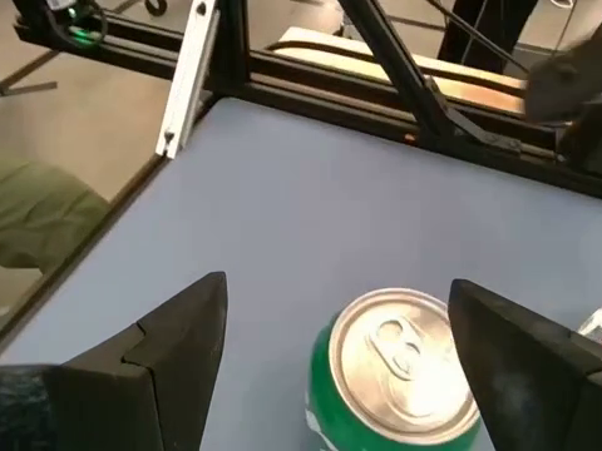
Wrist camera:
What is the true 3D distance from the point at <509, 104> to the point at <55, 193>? 74.4cm
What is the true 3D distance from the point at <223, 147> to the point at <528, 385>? 34.6cm
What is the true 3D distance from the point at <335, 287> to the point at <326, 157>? 13.8cm
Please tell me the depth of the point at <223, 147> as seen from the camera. 38.2cm
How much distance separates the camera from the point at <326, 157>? 37.9cm
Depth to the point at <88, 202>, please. 79.4cm
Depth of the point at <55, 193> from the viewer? 74.0cm
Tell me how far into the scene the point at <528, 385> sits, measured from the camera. 7.2cm
